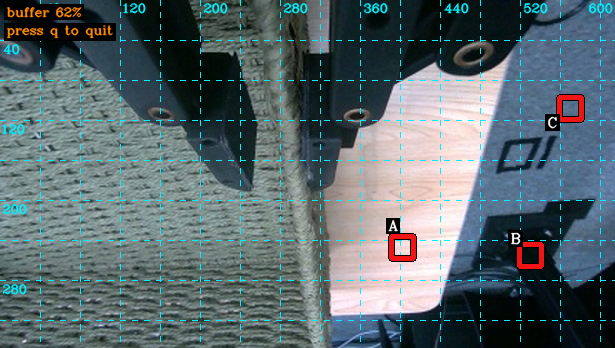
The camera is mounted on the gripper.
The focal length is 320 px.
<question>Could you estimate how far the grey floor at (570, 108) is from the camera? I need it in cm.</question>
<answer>83.9cm.</answer>
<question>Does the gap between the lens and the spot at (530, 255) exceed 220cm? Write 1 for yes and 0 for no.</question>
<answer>0</answer>
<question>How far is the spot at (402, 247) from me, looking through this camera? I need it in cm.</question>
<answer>29.3cm.</answer>
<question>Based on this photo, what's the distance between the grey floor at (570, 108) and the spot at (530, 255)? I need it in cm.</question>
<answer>53.3cm.</answer>
